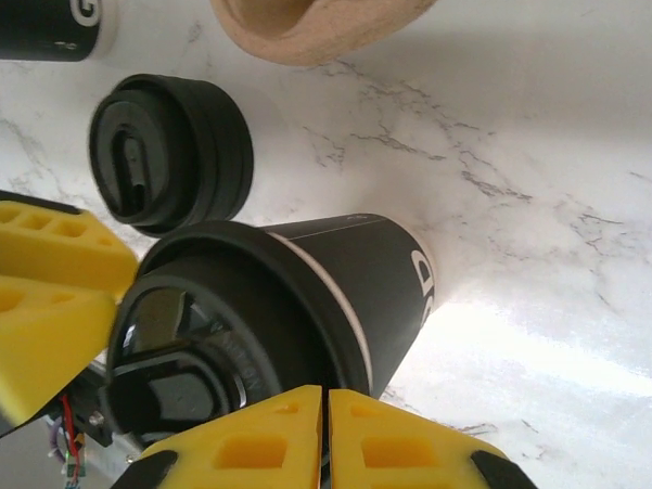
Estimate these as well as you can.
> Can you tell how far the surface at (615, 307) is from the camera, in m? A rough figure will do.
About 0.16 m.
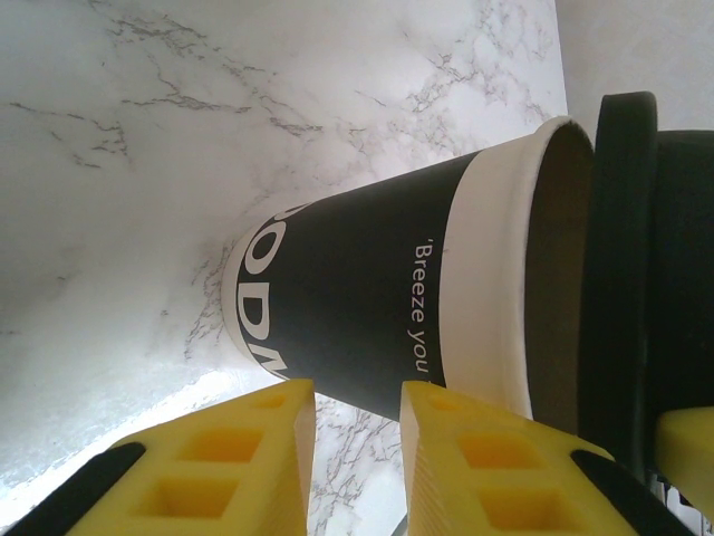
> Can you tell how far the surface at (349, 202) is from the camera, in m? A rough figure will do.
About 0.12 m.
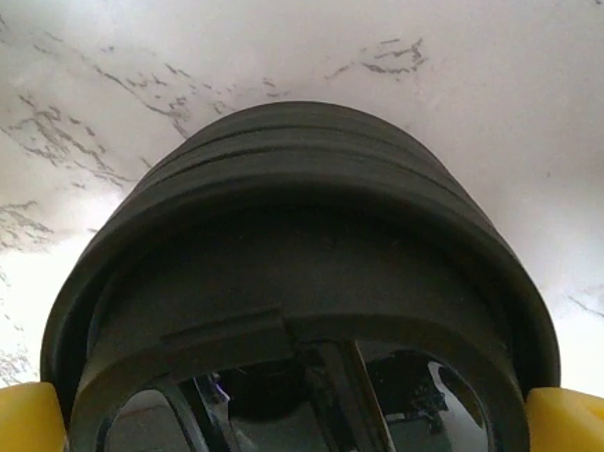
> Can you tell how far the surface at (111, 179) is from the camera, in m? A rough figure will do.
About 0.13 m.
